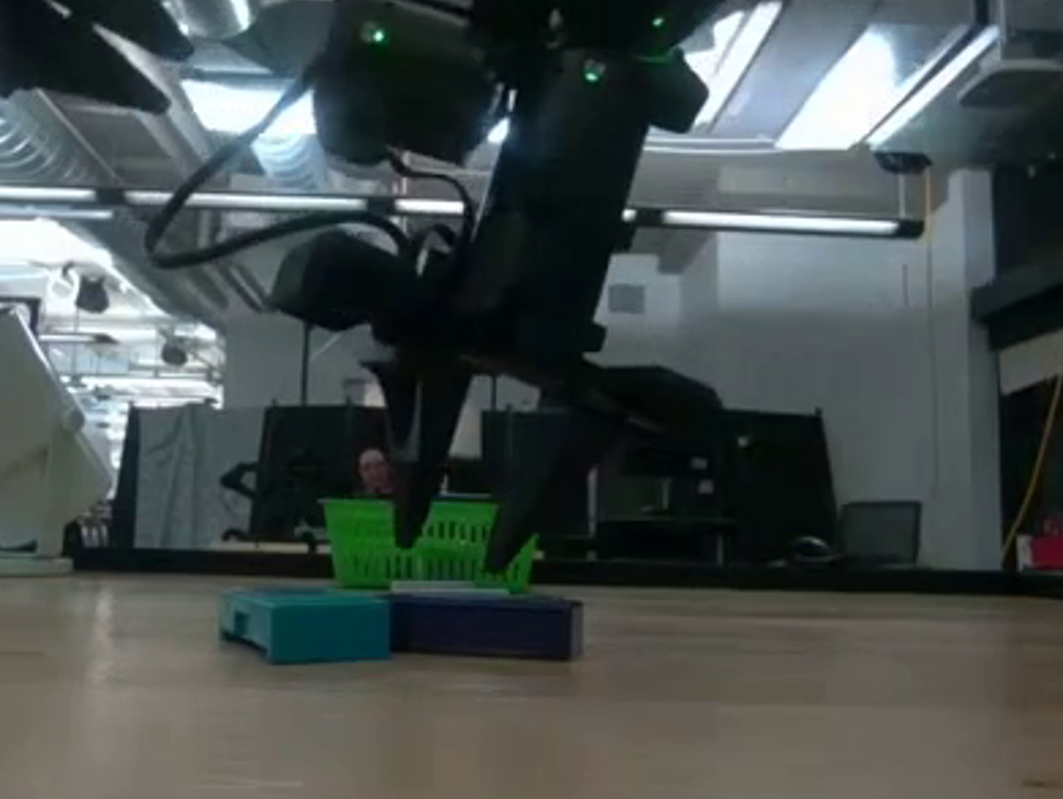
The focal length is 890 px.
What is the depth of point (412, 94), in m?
0.346
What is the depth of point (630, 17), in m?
0.357
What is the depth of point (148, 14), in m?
0.449
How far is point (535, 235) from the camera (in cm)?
33.8
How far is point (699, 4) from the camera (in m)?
0.379
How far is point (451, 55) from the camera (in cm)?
34.1
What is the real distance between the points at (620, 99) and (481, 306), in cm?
9.7
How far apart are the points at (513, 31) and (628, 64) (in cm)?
5.5
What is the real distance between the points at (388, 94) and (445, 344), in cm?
10.4
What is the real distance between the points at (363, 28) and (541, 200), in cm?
9.6
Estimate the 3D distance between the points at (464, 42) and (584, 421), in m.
0.153
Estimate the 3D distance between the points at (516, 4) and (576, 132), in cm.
5.9
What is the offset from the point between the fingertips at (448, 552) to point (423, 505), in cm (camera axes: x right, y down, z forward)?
-0.9, -2.0, -1.8
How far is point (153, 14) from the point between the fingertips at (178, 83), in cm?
4.4
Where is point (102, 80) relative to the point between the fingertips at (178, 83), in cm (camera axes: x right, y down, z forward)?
-4.5, -0.5, 0.8
